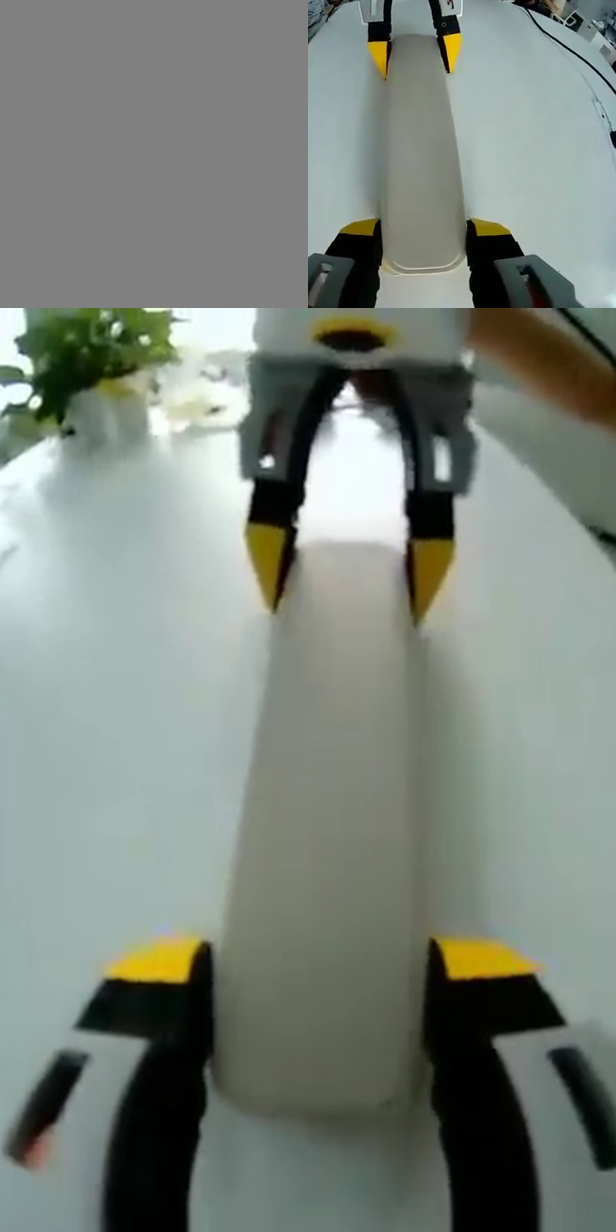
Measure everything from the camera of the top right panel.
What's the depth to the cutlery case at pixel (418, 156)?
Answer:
0.104m
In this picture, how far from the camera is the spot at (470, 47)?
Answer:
0.206m
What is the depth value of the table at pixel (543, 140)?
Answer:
0.172m
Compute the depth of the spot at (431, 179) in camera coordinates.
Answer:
0.101m
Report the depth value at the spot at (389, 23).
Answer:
0.110m
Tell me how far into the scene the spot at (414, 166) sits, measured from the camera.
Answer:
0.101m
